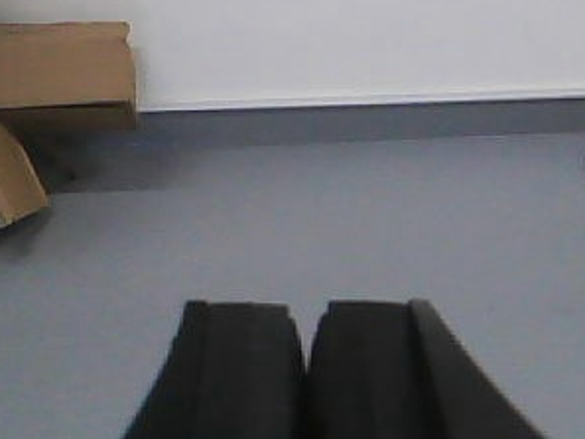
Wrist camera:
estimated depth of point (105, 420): 1.52m.
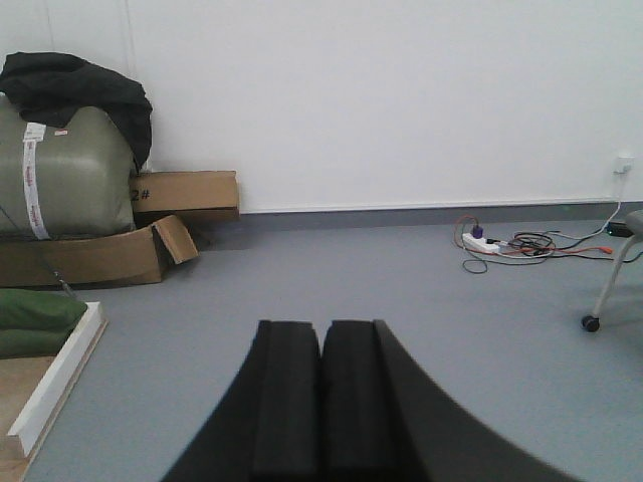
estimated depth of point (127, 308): 1.90m.
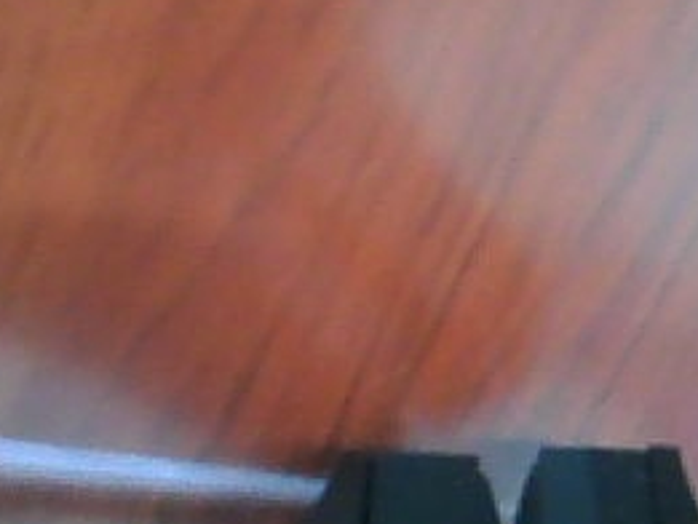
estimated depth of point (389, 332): 0.12m.
